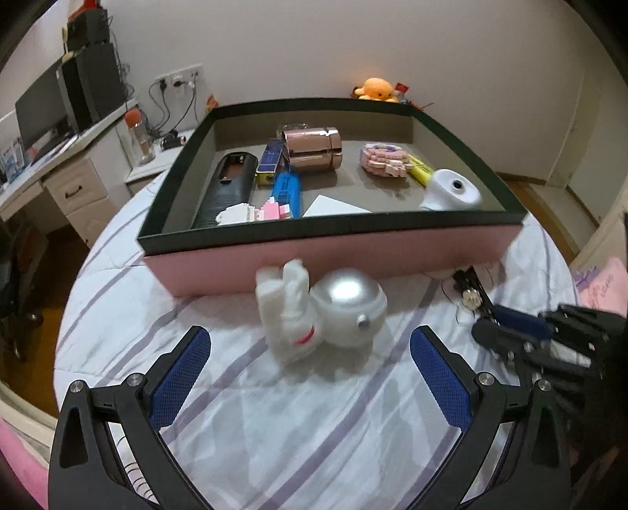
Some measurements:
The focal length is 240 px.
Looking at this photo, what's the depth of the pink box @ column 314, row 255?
12.9 centimetres

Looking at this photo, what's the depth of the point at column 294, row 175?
21.2 centimetres

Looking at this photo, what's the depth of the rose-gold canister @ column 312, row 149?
19.9 centimetres

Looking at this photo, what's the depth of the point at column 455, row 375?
6.6 centimetres

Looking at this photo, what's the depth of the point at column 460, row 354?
12.3 centimetres

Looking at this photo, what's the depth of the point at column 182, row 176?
16.9 centimetres

